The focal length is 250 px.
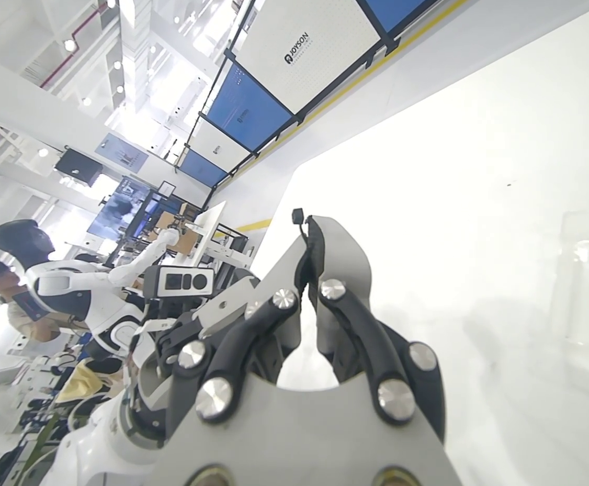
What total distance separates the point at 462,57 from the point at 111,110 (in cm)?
559.1

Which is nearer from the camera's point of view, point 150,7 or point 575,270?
point 575,270

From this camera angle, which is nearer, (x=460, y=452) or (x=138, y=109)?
(x=460, y=452)

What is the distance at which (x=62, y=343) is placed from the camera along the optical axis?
420.2 centimetres

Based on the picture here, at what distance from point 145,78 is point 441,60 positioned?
5.18 m

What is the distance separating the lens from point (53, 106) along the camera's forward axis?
385.8 cm

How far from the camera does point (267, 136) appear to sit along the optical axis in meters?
3.49

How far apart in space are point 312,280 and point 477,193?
0.835 ft

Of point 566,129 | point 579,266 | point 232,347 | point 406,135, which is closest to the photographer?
point 232,347

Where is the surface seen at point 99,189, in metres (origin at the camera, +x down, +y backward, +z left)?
(-0.984, -4.528, 3.488)

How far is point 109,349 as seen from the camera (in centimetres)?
156.7

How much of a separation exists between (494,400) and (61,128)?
5695mm

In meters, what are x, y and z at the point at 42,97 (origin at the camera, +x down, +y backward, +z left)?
(-2.176, -3.723, 3.713)

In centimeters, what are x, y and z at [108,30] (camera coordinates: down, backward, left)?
(-341.8, -391.1, 295.1)

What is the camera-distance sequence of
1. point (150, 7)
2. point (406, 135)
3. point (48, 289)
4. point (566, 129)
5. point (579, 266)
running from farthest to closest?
point (150, 7), point (48, 289), point (406, 135), point (566, 129), point (579, 266)

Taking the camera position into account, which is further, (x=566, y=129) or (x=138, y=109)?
(x=138, y=109)

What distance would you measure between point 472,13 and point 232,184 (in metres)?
3.72

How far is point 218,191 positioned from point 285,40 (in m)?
3.17

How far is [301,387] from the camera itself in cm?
33.5

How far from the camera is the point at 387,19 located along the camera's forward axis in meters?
1.76

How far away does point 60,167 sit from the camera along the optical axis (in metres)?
4.17

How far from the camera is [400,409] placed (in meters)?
0.06

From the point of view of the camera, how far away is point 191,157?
4546 millimetres
